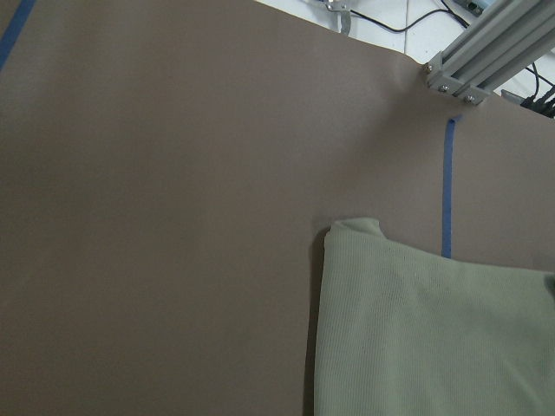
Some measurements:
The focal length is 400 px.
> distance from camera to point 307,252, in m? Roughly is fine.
Close to 0.33 meters.
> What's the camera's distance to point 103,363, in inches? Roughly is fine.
It's 10 inches away.
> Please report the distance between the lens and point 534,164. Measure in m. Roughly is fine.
Roughly 0.45 meters from the viewpoint.
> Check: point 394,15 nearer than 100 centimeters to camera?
Yes
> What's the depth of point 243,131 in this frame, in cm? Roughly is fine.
I'd say 34 centimeters.
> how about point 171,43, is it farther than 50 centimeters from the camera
No
